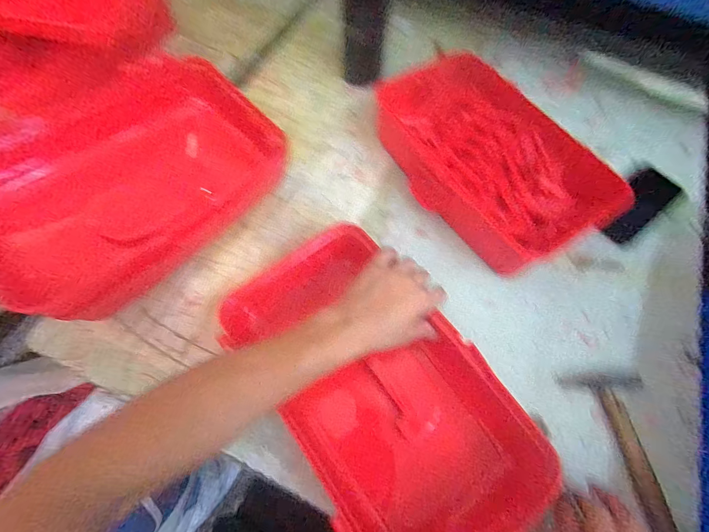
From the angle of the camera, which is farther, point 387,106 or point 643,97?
point 643,97

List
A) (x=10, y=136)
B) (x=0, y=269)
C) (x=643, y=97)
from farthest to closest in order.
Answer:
(x=643, y=97), (x=10, y=136), (x=0, y=269)

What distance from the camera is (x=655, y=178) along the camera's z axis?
1.862ft

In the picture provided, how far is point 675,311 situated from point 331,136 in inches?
22.71

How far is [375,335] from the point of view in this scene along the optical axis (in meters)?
0.332

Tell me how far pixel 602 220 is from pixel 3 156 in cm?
75.1

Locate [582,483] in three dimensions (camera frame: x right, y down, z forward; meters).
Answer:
(0.235, 0.224, 0.349)

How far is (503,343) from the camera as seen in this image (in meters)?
0.455

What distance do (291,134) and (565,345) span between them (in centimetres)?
53.2

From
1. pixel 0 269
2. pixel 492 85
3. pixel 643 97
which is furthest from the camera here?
pixel 643 97

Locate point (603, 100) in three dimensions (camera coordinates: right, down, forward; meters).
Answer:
(0.481, -0.320, 0.653)

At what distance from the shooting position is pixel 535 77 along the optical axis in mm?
681

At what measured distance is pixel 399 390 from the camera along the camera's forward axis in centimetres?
43.0

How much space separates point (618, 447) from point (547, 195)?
1.088 feet

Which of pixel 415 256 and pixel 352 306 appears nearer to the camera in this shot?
pixel 352 306

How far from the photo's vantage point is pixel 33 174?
406mm

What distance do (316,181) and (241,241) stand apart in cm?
15.4

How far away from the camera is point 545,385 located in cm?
42.9

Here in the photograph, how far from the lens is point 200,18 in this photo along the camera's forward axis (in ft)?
2.184

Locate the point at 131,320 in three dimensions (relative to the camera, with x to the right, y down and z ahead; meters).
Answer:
(-0.290, 0.070, 0.439)

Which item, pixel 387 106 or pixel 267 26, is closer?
pixel 387 106

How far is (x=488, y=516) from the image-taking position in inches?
13.37

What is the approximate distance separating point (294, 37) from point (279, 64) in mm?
80
